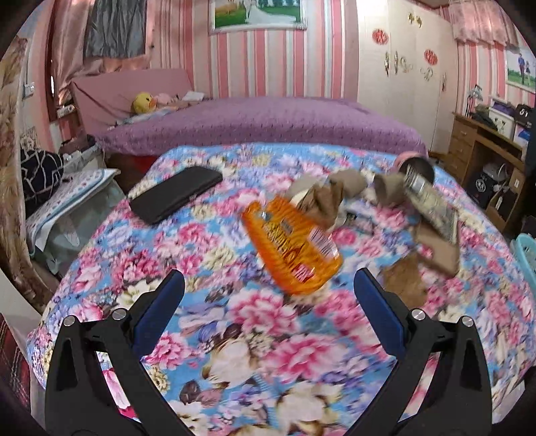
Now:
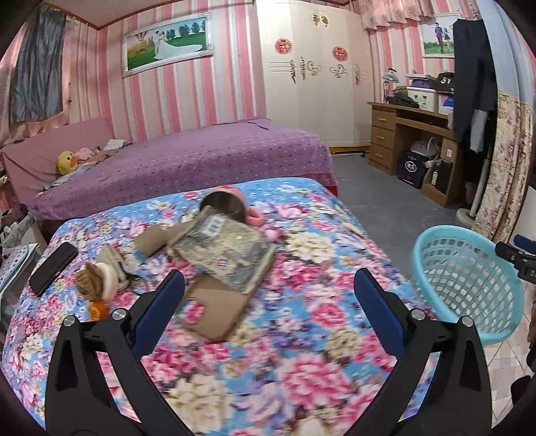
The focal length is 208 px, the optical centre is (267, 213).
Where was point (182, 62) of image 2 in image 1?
[275, 30]
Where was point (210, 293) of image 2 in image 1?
[430, 240]
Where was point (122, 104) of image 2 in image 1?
[206, 59]
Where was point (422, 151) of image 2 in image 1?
[492, 174]
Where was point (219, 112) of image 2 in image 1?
[308, 87]
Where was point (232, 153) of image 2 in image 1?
[345, 126]
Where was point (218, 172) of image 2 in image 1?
[330, 142]
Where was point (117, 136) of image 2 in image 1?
[197, 89]
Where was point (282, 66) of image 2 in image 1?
[377, 56]
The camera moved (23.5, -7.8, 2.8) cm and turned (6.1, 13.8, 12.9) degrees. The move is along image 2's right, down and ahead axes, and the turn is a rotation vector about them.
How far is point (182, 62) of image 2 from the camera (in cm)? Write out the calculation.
In image 1: (275, 30)
Lens distortion: too large to triangulate
Depth ~ 207.6 cm
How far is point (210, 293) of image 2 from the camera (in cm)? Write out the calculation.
In image 1: (430, 240)
Lens distortion: too large to triangulate
Depth ~ 22.7 cm
